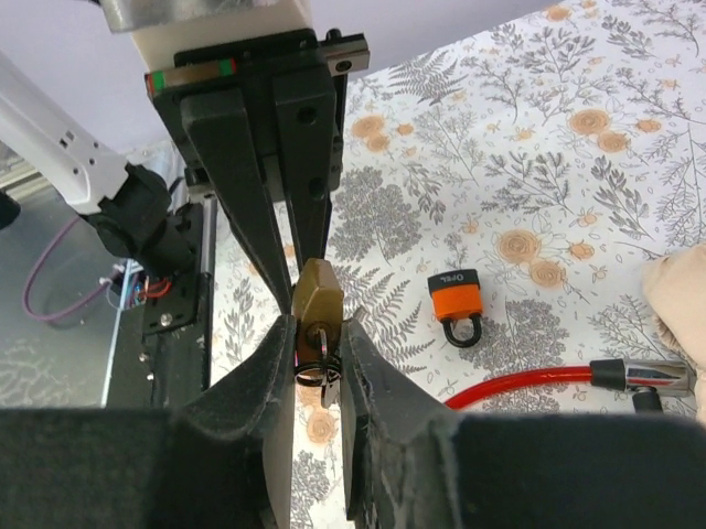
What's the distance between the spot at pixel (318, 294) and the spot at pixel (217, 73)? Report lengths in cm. 8.3 cm
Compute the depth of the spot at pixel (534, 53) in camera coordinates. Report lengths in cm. 63.4 cm
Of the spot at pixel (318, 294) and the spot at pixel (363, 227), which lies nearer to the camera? the spot at pixel (318, 294)
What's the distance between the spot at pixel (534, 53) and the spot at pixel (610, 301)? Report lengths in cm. 37.4 cm
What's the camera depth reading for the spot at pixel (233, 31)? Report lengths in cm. 15.7 cm
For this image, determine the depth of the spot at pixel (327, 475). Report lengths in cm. 40.0 cm
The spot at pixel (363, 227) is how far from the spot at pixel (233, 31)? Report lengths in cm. 39.5 cm
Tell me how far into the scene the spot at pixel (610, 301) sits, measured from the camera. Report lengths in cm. 41.9 cm
